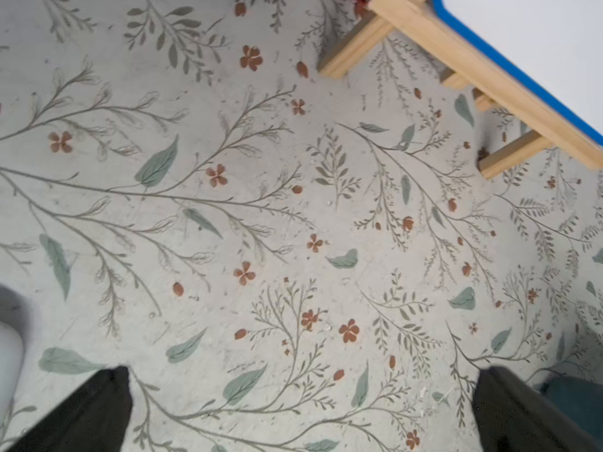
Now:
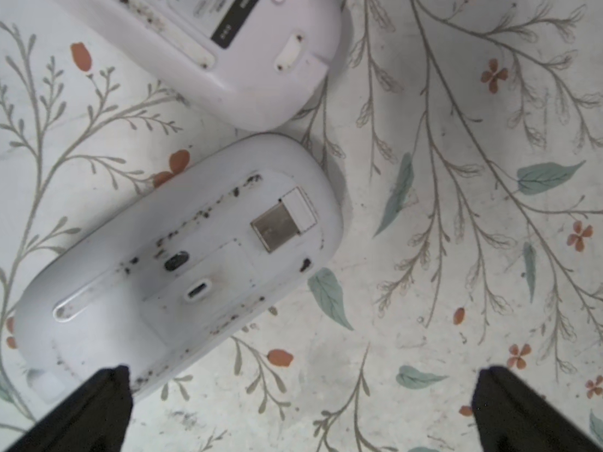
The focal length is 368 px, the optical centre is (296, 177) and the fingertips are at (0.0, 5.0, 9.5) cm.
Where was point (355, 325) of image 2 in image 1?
[106, 360]
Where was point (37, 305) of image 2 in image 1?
out of view
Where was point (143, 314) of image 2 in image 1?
out of view
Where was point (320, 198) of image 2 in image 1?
out of view
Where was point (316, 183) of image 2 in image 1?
out of view
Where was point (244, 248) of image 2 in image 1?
out of view
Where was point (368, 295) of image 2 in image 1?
[97, 335]
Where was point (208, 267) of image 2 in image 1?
out of view
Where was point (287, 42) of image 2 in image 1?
out of view
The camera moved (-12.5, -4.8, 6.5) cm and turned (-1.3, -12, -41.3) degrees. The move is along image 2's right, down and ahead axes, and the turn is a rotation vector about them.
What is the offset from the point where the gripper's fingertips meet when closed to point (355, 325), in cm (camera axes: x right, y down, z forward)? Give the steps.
In image 1: (106, 360)
Lens distortion: small
With the camera's turn undone = (106, 360) rotated by (1.3, 12, 41.3) degrees = (130, 205)
Disparity in x = 130 - 355 = -225 px
Pixels from centre = 130 - 296 = -166 px
Depth = (focal length * move right - pixels from centre * move ahead) / disparity = (368 * (-12.5) - (-166) * 6.5) / (-225) = (-4600 - (-1079)) / (-225) = -3521 / (-225) = 15.6 cm
Right of the camera ≈ 2.5 cm
Down from the camera ≈ 5.9 cm
From the fingertips = (right, down, depth) - fingertips = (2.5, 5.9, 15.6) - (0.0, 5.0, 9.5) = (2.5, 0.9, 6.1) cm
Between the fingers? no
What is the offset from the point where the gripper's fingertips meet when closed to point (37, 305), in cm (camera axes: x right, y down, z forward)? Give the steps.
In image 1: out of view, so can't triangulate
Estimated depth ≈ 11.1 cm
Right of the camera ≈ -7.8 cm
Down from the camera ≈ 3.6 cm
From the fingertips = (right, down, depth) - fingertips = (-7.8, 3.6, 11.1) - (0.0, 5.0, 9.5) = (-7.8, -1.4, 1.6) cm
Between the fingers? no
